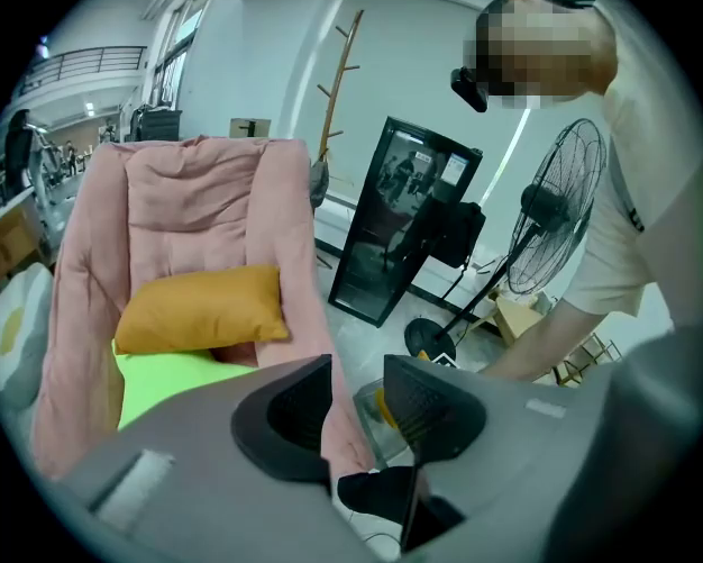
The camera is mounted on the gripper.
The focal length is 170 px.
Q1. Need depth of the surface at (473, 203) from the camera. I need it in metres.
A1. 0.974

Q2. i need the depth for the surface at (476, 235)
I need it in metres.
A2. 1.056

Q3. how far away is the surface at (236, 259) from the camera in this shot
I need it in metres.
A3. 0.385

Q4. Of the surface at (485, 250) and the surface at (234, 232), which one is farther from the camera?
A4. surface at (485, 250)

Q5. does the surface at (335, 302) sit further than 2 m away from the lens
A5. nope

Q6. What's the camera depth reading for the surface at (367, 120)? I need it in metres.
A6. 0.973

